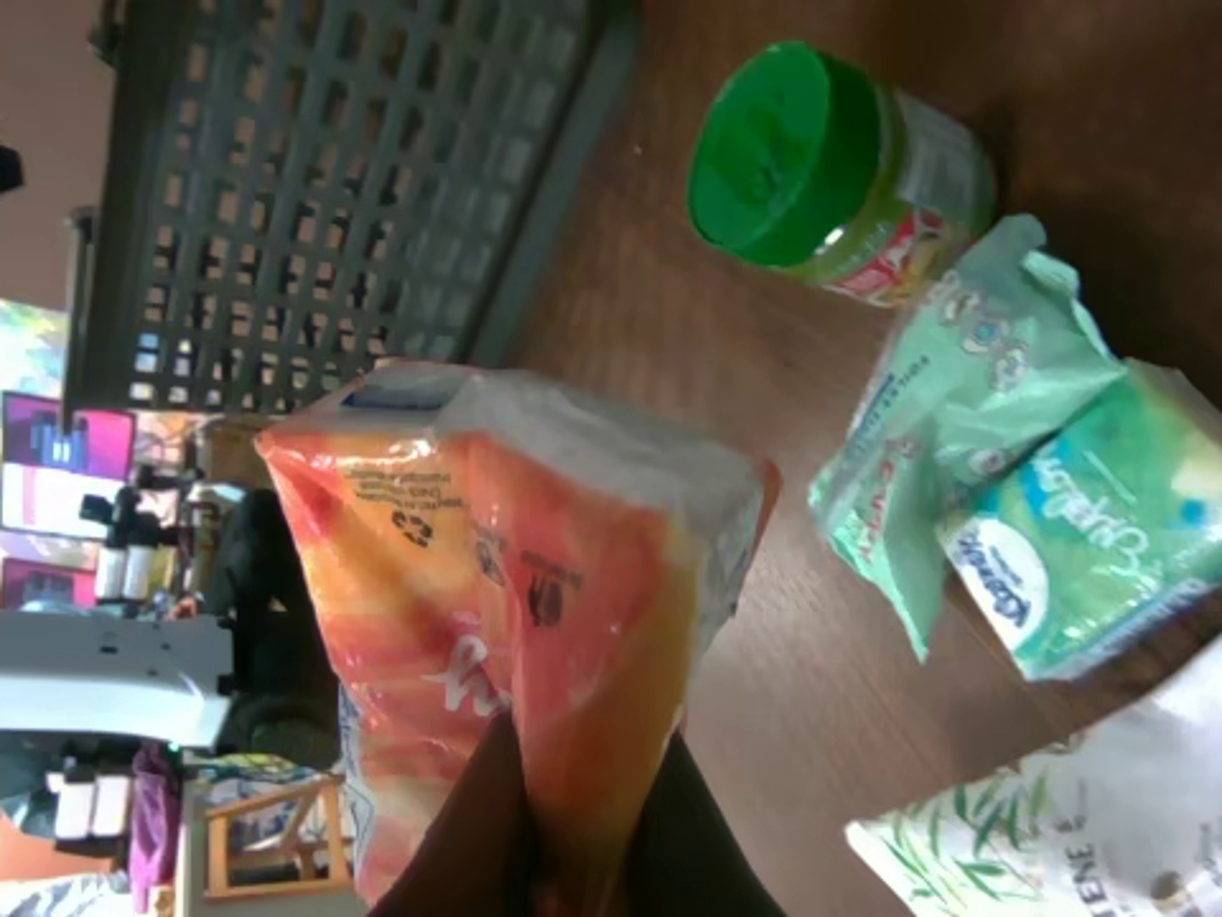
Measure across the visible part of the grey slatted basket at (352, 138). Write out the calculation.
True span: about 27.8 cm
Opposite edges: (103, 206), (566, 206)
Span in the image = 566 - 103 = 463 px
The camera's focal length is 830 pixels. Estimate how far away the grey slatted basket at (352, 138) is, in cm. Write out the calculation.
Depth = focal length * true span / span in the image = 830 * 27.8 / 463 = 49.8 cm
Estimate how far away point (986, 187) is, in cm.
27.2
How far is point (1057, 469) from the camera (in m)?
0.214
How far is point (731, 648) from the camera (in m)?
0.361
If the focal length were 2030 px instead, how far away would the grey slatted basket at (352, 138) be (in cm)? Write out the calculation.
Depth = focal length * true span / span in the image = 2030 * 27.8 / 463 = 121.9 cm
